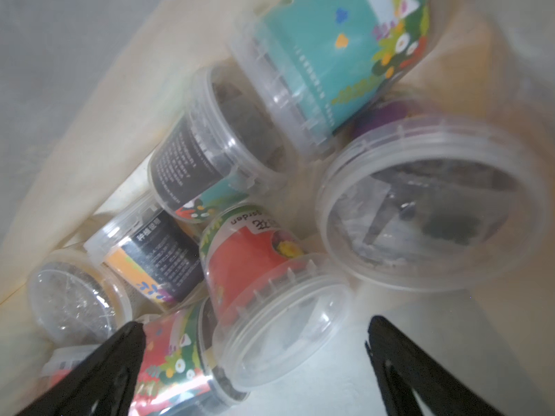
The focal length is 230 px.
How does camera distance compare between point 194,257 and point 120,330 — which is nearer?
point 120,330

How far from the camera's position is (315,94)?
0.300 ft

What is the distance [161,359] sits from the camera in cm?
12.2

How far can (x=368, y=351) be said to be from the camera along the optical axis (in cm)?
12.1

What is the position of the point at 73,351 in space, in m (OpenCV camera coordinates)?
(-0.140, 0.092, 0.149)

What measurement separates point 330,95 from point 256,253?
7.1 centimetres

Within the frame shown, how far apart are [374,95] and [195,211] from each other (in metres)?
0.103

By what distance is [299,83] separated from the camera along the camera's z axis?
0.089 metres

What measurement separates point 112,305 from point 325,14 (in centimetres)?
19.8

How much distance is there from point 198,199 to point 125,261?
65 mm

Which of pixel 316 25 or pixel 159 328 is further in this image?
pixel 159 328

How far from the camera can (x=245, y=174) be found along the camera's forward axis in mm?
109

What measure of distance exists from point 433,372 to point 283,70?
102 mm

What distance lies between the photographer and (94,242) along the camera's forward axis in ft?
0.450

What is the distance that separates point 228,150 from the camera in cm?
10.2

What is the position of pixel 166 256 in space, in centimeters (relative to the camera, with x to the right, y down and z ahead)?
(-7.1, 2.8, 14.3)

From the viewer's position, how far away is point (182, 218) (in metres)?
0.134

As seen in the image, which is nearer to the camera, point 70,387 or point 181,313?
point 70,387

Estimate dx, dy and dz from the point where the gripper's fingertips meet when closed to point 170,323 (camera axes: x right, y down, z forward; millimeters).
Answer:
(-55, 14, 36)

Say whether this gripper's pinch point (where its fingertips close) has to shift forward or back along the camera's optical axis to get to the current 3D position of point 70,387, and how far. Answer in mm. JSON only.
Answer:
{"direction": "back", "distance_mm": 37}

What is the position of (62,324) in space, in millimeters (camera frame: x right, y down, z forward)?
(-160, 81, 161)

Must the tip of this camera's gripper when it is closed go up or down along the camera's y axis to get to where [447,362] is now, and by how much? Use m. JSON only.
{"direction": "down", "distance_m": 0.027}

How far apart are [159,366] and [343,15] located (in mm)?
171

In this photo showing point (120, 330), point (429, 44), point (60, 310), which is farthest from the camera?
point (60, 310)

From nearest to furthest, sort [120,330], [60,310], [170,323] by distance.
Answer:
[120,330] → [170,323] → [60,310]

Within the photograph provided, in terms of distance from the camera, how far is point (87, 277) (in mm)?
151

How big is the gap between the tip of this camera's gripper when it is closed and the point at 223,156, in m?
0.073
